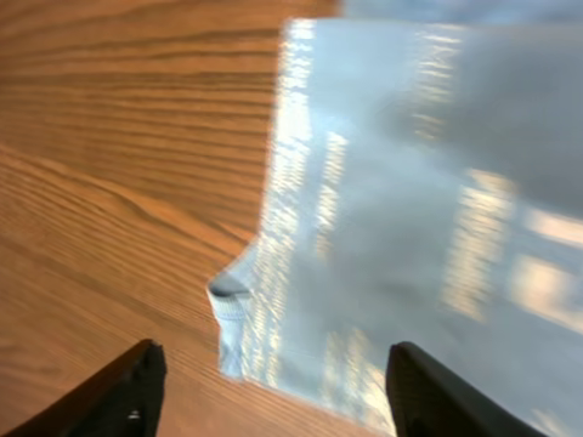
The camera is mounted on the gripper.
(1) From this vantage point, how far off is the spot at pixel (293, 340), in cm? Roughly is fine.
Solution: 22 centimetres
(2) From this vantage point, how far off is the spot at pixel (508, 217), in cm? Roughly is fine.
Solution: 17 centimetres
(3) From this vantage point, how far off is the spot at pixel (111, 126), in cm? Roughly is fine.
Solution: 24 centimetres
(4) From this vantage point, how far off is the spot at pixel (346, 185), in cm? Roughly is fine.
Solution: 19 centimetres
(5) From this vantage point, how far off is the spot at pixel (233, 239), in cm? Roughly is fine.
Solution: 22 centimetres
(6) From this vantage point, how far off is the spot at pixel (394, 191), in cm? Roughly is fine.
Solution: 18 centimetres
